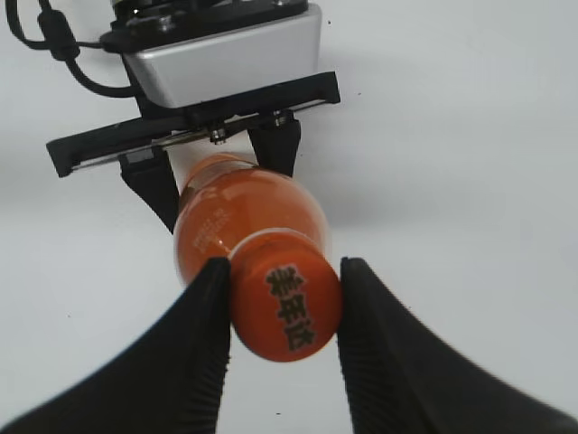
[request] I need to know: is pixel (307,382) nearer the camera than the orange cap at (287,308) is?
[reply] no
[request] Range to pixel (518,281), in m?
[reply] 0.406 meters
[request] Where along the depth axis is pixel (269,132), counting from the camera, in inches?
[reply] 9.9 inches
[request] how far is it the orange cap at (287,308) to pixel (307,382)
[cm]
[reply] 29.6 centimeters
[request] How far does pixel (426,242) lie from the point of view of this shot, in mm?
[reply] 382 millimeters
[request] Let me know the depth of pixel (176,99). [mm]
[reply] 165 millimeters
